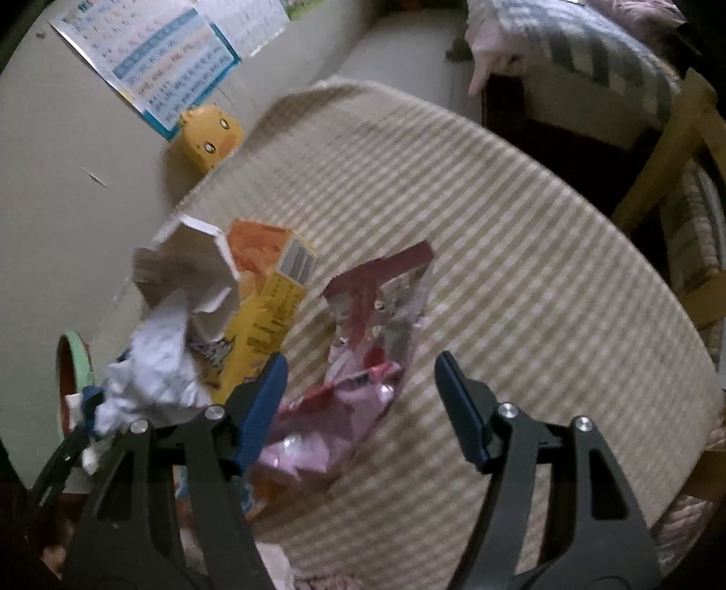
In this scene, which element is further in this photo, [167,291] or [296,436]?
[167,291]

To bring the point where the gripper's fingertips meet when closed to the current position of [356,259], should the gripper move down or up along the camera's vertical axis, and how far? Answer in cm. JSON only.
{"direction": "up", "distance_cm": 5.3}

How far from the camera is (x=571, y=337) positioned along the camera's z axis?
0.397 feet

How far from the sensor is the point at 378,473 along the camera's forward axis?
5.07 inches

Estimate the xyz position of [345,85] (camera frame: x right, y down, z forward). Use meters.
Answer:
(-0.018, -0.213, 0.242)

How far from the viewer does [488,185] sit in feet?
0.545

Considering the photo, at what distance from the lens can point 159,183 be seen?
0.543m

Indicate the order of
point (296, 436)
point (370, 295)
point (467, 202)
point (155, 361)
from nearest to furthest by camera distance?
1. point (155, 361)
2. point (296, 436)
3. point (370, 295)
4. point (467, 202)

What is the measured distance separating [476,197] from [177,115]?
77.6 cm

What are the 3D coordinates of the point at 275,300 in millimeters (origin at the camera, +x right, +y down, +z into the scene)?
(-50, 9, 155)

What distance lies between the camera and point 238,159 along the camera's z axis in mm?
261

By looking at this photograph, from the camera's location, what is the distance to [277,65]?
77.1cm

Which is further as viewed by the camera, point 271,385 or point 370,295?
point 370,295

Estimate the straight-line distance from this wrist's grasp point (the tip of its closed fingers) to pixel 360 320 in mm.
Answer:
24

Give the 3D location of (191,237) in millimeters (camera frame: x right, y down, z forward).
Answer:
(-71, -20, 100)

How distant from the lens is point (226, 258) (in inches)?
4.51

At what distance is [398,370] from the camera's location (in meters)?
0.115

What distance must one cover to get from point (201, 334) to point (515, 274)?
17.0cm

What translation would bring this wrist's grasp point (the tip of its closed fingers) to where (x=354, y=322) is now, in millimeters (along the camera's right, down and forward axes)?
(-5, -17, 18)

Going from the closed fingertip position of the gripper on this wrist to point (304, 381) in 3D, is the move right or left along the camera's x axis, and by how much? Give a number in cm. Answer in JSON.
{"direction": "left", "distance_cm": 3.6}

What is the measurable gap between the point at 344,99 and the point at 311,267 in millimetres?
192

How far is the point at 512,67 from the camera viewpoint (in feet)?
0.728

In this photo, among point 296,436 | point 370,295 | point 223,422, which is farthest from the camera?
point 370,295

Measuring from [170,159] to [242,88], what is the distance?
14.15 inches

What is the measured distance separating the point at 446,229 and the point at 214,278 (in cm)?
13.3

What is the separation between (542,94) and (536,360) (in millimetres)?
351

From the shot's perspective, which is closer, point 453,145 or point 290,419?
point 290,419
